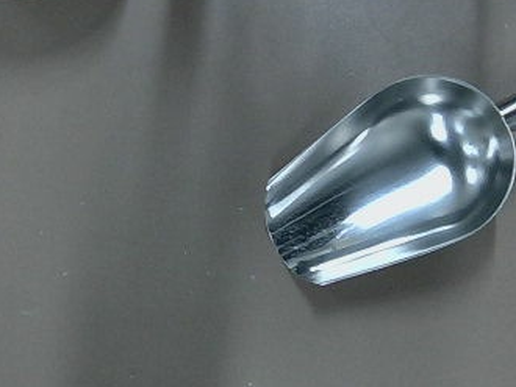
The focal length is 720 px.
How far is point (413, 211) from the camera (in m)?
0.41
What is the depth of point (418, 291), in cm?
43.0
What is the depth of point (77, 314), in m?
0.44
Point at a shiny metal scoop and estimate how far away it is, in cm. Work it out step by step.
Location: (393, 178)
Edge pixels: (433, 77), (500, 209)
Apparent size = sqrt((500 - 433)^2 + (209 - 77)^2) = 148 px
Actual size: about 8.3 cm
Distance from the camera = focal length * actual size / apparent size = 720 * 8.3 / 148 = 40.4 cm
